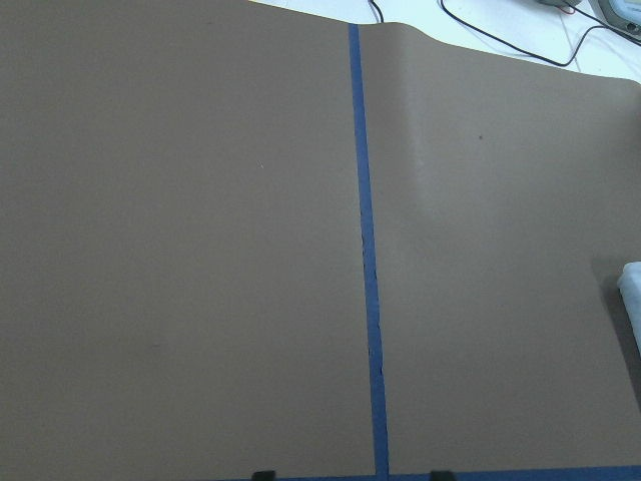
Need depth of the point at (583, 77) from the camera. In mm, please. Close to 518 mm.
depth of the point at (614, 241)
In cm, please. The point at (614, 241) sits about 42.6 cm away.
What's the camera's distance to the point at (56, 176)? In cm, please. The camera is 31.3 cm from the point at (56, 176).
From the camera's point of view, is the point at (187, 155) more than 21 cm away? yes
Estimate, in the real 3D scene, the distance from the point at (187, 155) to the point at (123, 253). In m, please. They're about 0.088 m apart.
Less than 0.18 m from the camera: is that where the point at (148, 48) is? no
